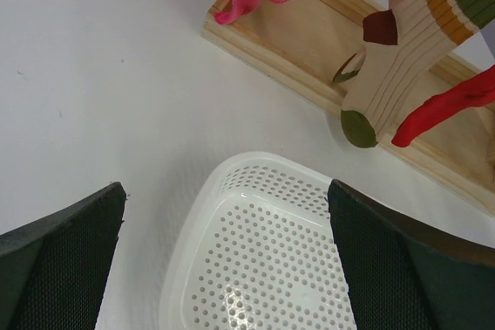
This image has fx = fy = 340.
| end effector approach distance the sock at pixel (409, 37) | 23cm. |
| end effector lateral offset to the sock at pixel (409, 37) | 19cm to the right. |
